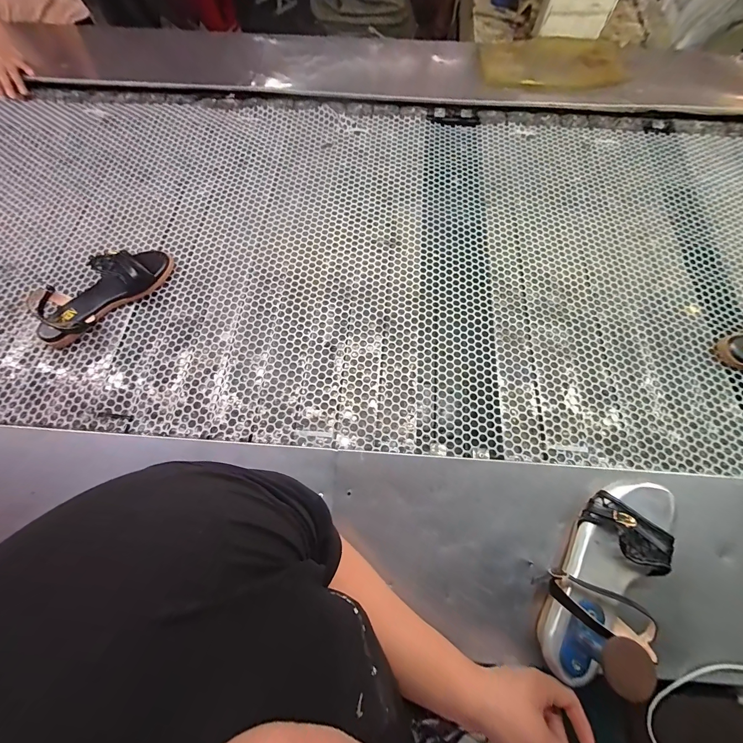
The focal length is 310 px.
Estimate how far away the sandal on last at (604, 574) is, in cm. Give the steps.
Edge pixels: (647, 482), (620, 697)
True span ~ 24.6 cm
Apparent span = sqrt((647 - 620)**2 + (697 - 482)**2) = 217 px
Distance from the camera = focal length * true span / apparent span = 310 * 24.6 / 217 = 35.1 cm
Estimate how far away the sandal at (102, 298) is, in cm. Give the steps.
Edge pixels: (37, 335), (166, 253)
True span ~ 27.8 cm
Apparent span = sqrt((166 - 37)**2 + (335 - 253)**2) = 153 px
Distance from the camera = focal length * true span / apparent span = 310 * 27.8 / 153 = 56.3 cm
